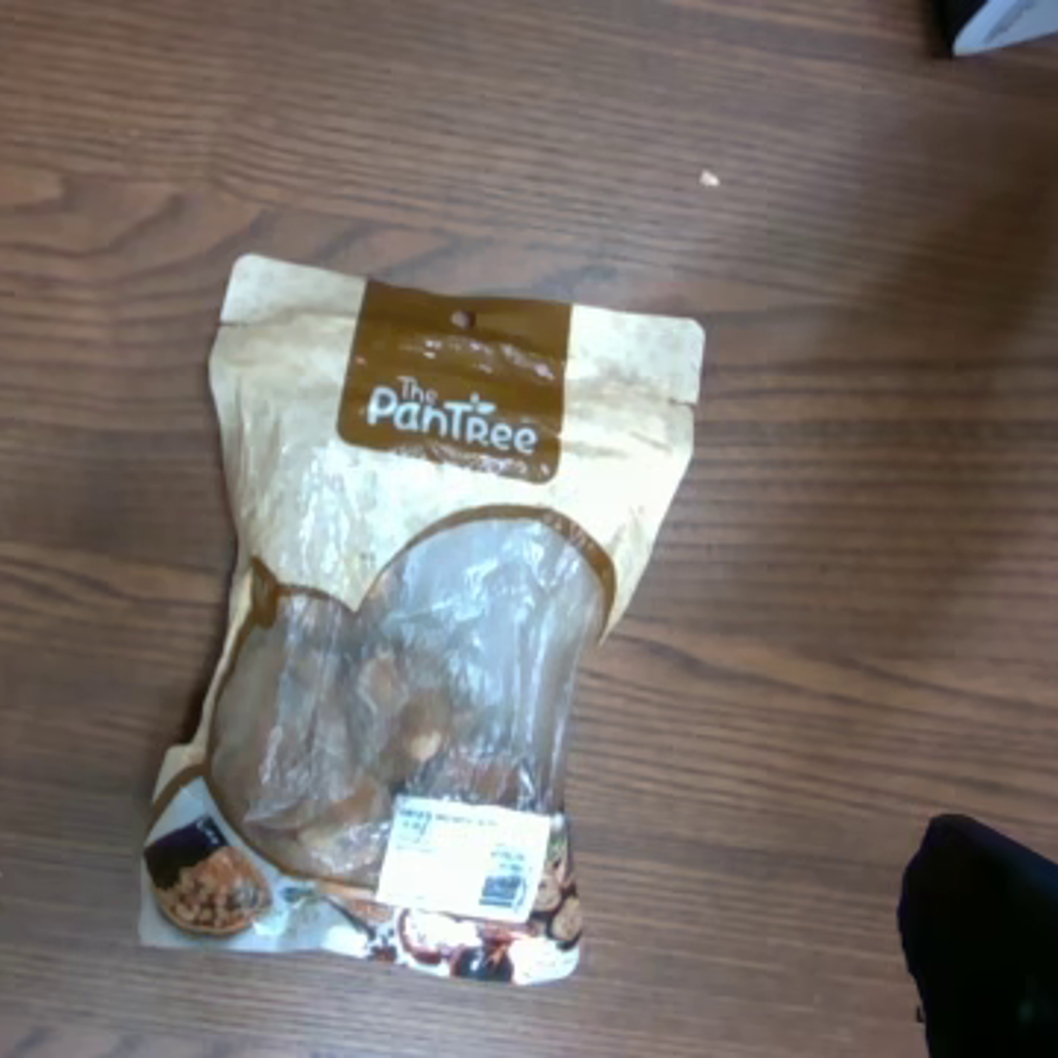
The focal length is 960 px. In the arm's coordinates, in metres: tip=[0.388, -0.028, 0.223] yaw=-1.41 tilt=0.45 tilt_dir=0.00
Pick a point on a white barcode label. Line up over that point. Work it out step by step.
White barcode label: at (465, 853)
Spot straight below the gripper: (349, 636)
Offset right in the image ≈ 0.036 m
Offset up in the image ≈ -0.068 m
Image right, in the arm's axes = (cos(yaw), sin(yaw)) = (cos(-1.41), sin(-1.41)) = (0.160, -0.987)
Image up, in the arm's axes = (-sin(yaw), cos(yaw)) = (0.987, 0.160)
Move = offset right × image right + offset up × image up = 0.036 × (0.160, -0.987) + (-0.068) × (0.987, 0.160) = (-0.061, -0.046) m
Goal = tip + move = (0.388, -0.028) + (-0.061, -0.046) = (0.327, -0.074) m
Distance to move = √((-0.061)² + (-0.046)²) = 0.076 m
Already lined up (within 0.02 m)? 0.076 ≥ 0.02, so no
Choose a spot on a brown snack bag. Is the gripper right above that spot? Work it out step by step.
Brown snack bag: at (459, 427)
Spot straight below the gripper: (349, 636)
Offset right in the image ≈ 0.034 m
Offset up in the image ≈ 0.064 m
Image right, in the arm's axes = (cos(yaw), sin(yaw)) = (cos(-1.41), sin(-1.41)) = (0.160, -0.987)
Image up, in the arm's axes = (-sin(yaw), cos(yaw)) = (0.987, 0.160)
Move = offset right × image right + offset up × image up = 0.034 × (0.160, -0.987) + 0.064 × (0.987, 0.160) = (0.069, -0.023) m
Goal = tip + move = (0.388, -0.028) + (0.069, -0.023) = (0.457, -0.051) m
Distance to move = √(0.069² + (-0.023)²) = 0.073 m
Lined up (within 0.02 m)? 0.073 ≥ 0.02, so no
